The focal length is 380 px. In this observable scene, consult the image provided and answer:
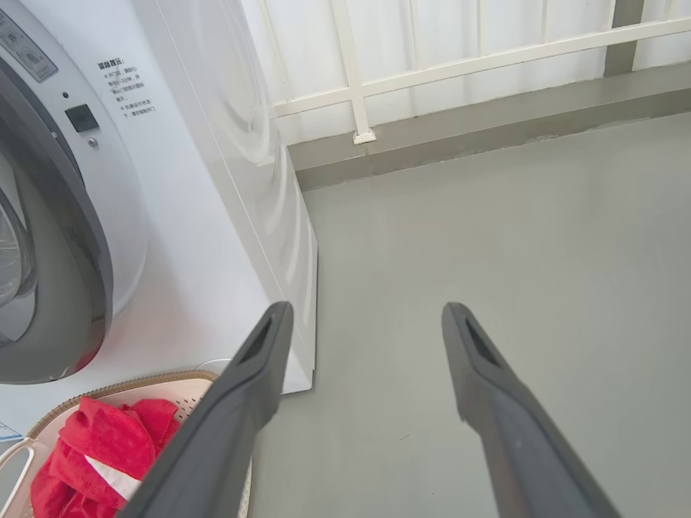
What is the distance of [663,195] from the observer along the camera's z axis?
30.48 inches

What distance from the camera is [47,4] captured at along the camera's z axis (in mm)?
284

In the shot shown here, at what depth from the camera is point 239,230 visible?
43.1cm

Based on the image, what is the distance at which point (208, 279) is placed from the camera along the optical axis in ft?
1.491

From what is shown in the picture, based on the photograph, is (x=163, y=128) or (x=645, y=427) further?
(x=645, y=427)

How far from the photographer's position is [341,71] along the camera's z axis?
1.152 metres

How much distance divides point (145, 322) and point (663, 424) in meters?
0.669

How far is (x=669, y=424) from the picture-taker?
17.56 inches

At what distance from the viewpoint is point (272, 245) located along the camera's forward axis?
0.542 meters

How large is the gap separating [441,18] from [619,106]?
59.2 cm

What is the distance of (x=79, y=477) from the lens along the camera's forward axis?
1.457 ft

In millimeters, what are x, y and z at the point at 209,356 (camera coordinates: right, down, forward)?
(-191, 138, 536)

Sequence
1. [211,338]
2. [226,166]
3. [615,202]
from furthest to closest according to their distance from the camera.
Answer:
[615,202] > [211,338] > [226,166]

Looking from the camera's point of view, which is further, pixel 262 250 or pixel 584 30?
pixel 584 30

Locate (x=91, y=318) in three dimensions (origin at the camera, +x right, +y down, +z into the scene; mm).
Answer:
(-290, 68, 431)

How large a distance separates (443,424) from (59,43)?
59.6 centimetres

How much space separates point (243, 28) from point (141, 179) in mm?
366

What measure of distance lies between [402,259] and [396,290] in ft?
0.327

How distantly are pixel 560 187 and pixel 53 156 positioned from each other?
0.967 m

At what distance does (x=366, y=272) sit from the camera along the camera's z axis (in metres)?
0.824

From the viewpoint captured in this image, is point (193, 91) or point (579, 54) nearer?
point (193, 91)

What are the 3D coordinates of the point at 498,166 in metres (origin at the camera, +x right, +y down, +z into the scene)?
(0.432, -0.262, 1.040)

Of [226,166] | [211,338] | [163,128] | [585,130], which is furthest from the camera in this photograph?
[585,130]
